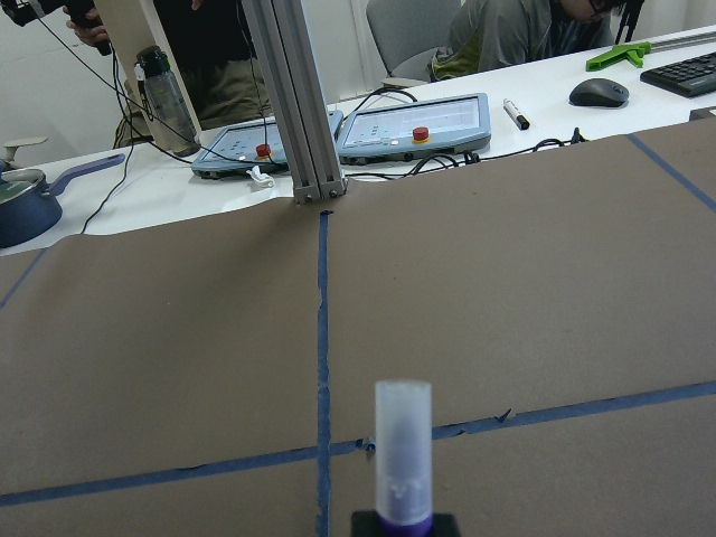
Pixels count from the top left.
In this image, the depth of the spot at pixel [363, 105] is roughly 122.0 centimeters.
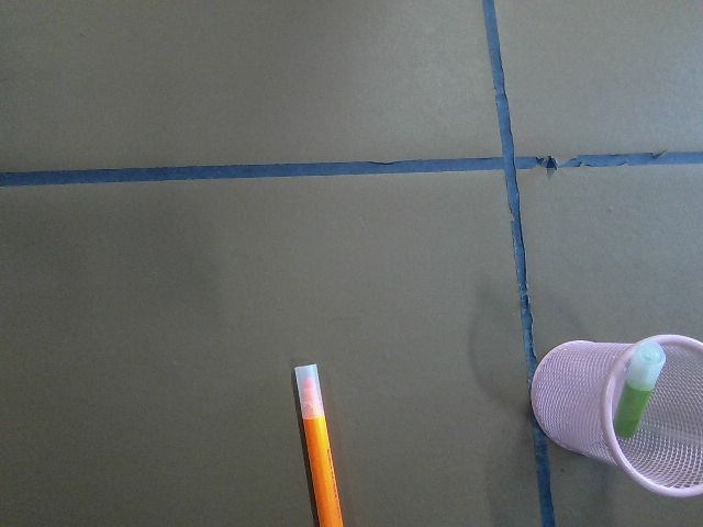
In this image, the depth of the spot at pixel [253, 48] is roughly 39.7 centimeters.
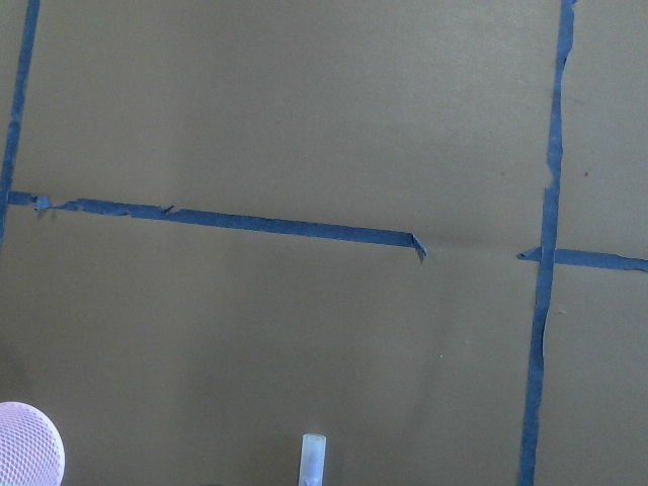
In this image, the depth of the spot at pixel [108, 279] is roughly 34.1 centimeters.
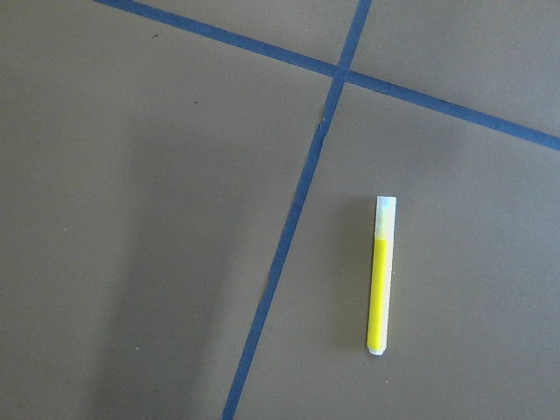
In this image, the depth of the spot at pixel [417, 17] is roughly 33.6 centimeters.
